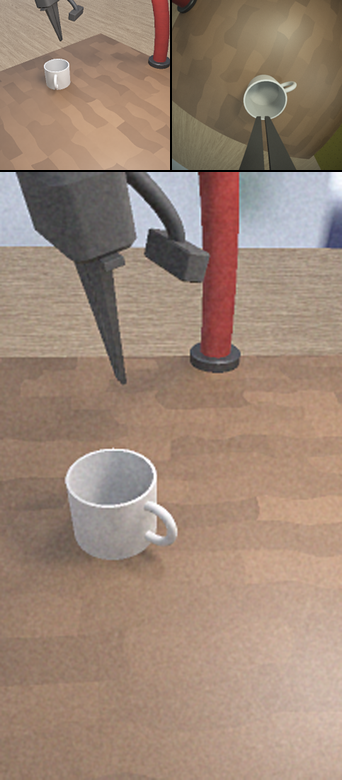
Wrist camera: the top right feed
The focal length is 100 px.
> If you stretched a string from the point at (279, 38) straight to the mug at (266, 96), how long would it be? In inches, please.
7 in
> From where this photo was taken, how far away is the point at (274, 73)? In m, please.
0.26 m
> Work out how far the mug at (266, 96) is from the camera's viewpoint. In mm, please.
271 mm
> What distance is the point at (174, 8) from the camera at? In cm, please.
86 cm
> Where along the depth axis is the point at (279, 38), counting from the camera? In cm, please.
24 cm
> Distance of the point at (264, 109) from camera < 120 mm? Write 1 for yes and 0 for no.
0
